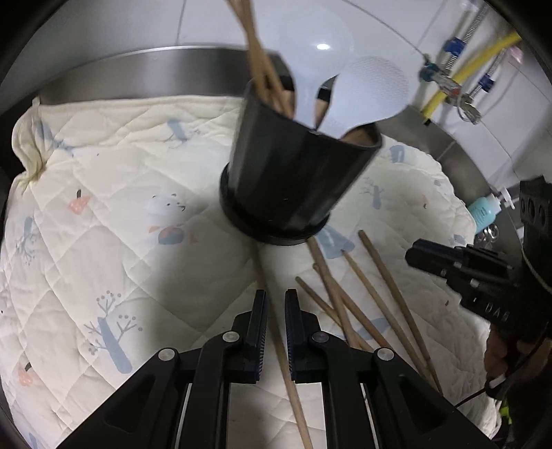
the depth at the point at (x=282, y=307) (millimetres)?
161
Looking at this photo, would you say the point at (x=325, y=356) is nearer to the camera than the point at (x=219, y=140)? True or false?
true
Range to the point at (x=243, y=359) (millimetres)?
73
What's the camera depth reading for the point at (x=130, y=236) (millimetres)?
147
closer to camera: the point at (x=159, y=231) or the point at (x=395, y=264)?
point at (x=159, y=231)
